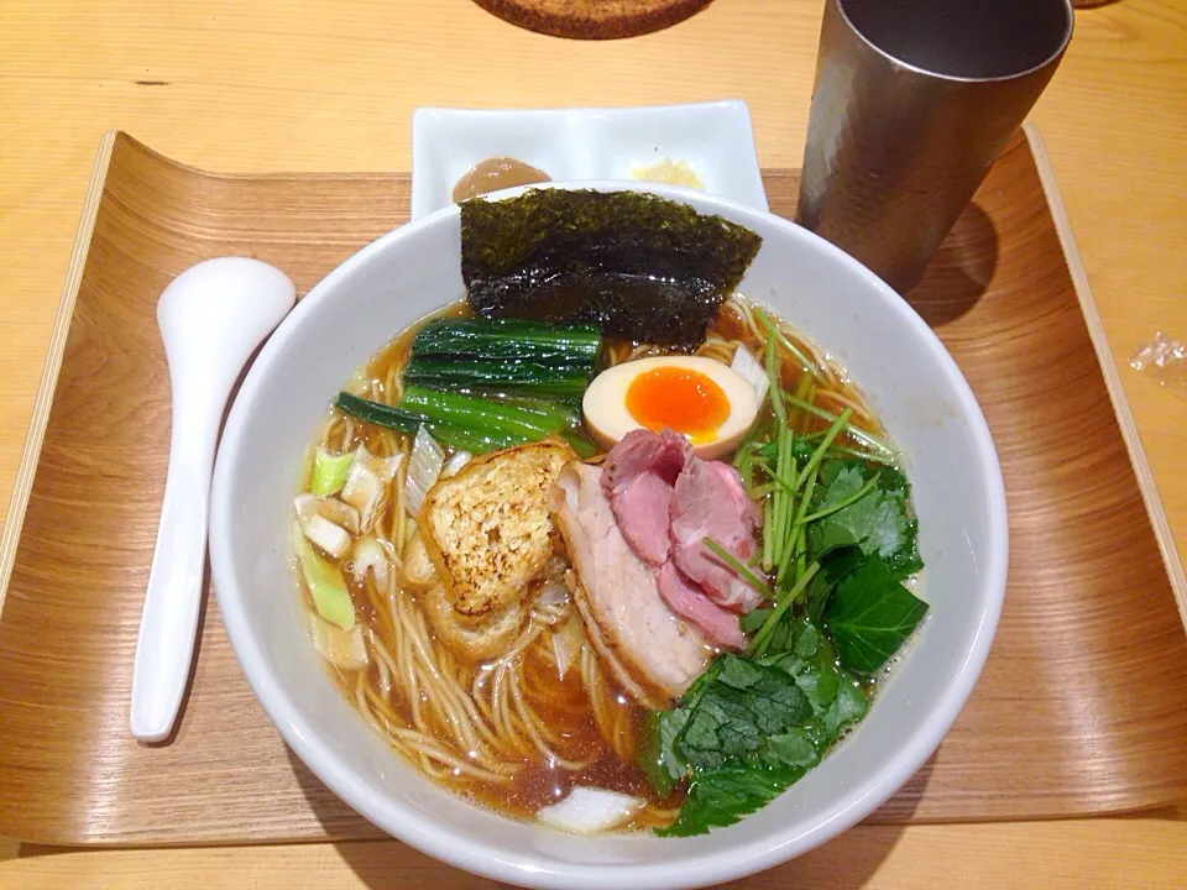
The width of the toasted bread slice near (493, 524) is 3.8 centimetres.
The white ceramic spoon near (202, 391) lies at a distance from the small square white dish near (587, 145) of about 17.6 centimetres.
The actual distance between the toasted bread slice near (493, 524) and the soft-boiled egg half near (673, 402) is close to 7.3 centimetres.
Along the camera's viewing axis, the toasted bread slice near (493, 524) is 27.5 centimetres out.
